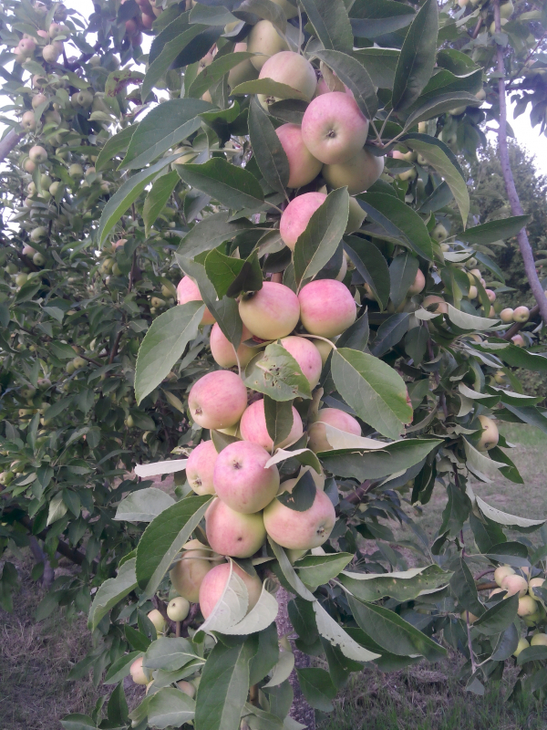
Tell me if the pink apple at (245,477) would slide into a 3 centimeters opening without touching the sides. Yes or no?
No.

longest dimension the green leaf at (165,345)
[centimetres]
9.8 centimeters.

